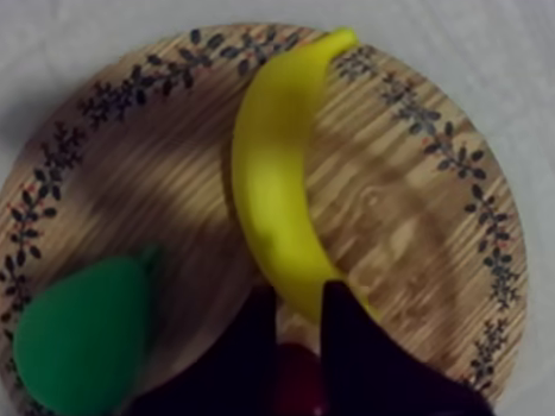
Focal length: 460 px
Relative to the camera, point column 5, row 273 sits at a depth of 219 millimetres.
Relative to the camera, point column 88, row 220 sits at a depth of 227 millimetres.
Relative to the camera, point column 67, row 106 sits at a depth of 215 millimetres.
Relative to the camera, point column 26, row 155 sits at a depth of 213 millimetres.
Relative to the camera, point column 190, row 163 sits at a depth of 233 millimetres.
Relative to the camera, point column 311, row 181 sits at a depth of 245 millimetres.
